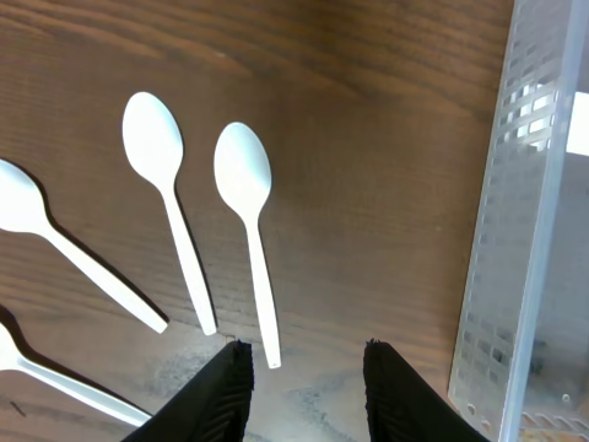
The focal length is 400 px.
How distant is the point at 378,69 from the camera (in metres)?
0.283

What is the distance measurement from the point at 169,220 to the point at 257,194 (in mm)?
61

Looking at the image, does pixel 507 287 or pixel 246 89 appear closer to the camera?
pixel 507 287

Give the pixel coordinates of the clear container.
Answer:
(546, 246)

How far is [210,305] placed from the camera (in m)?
0.274

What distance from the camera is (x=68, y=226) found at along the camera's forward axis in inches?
10.61

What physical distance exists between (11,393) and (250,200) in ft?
0.670

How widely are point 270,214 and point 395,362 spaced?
8.06 inches

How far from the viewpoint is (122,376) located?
27.1 cm

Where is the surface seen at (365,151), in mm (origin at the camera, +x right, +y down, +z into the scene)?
(50, -49, 282)

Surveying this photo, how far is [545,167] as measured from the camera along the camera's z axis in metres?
0.200

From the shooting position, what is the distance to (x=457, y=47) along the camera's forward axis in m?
0.287

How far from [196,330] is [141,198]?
98mm

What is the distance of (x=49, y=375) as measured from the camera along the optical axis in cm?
26.5

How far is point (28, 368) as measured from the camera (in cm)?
26.3

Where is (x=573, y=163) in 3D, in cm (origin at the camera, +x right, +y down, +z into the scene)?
(20.8, -4.3, 29.0)

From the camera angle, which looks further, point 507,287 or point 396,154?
point 396,154
